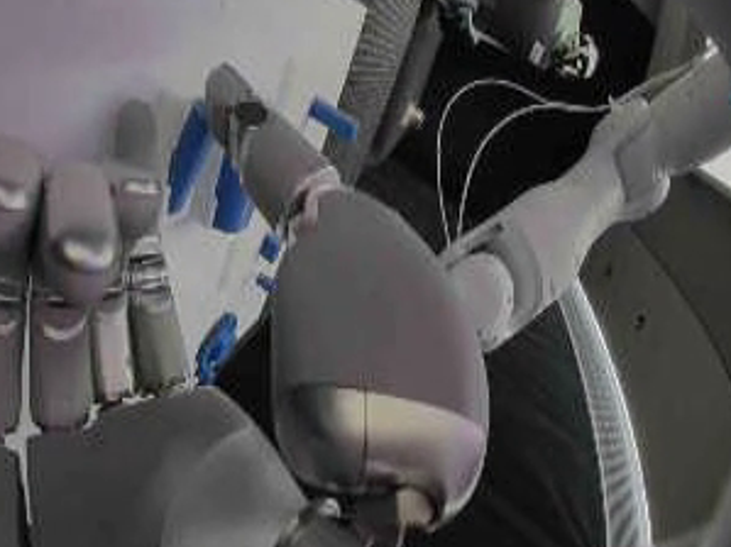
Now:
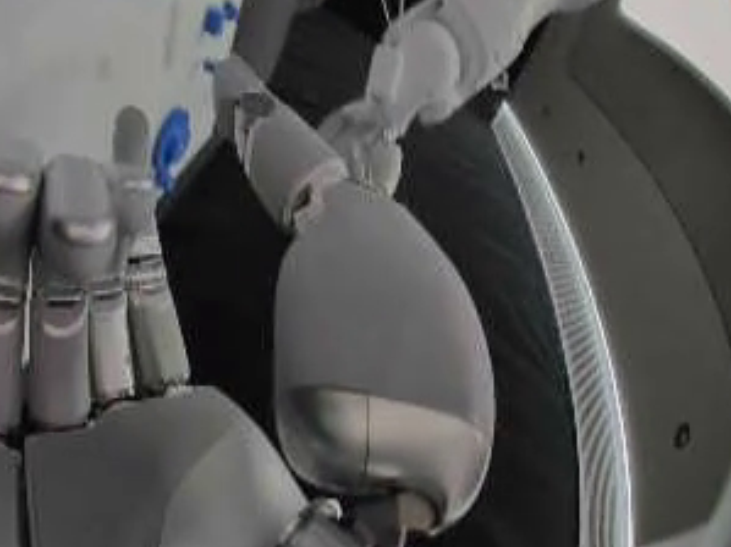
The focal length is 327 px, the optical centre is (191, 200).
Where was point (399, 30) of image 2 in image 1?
[457, 252]
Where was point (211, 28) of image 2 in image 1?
[267, 253]
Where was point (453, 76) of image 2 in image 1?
[506, 311]
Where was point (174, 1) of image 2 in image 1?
[232, 242]
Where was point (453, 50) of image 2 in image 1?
[509, 284]
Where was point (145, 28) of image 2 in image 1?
[202, 271]
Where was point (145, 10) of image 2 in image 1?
[203, 259]
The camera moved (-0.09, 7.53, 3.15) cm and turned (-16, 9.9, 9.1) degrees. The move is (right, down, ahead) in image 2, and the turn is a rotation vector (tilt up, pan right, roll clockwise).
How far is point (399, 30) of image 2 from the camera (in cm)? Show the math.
Match in image 1: (457, 252)
Lens distortion: too large to triangulate
Depth by eye ~ 31.6 cm
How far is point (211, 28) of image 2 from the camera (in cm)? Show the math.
Match in image 1: (267, 253)
Lens distortion: too large to triangulate
Depth by eye ~ 29.4 cm
